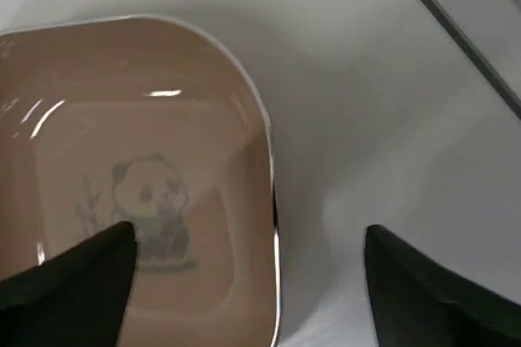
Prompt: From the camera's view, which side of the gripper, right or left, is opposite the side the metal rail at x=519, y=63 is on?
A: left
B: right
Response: A

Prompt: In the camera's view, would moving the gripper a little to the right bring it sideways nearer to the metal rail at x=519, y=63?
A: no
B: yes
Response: B

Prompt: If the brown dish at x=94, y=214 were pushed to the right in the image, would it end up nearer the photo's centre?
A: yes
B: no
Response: A

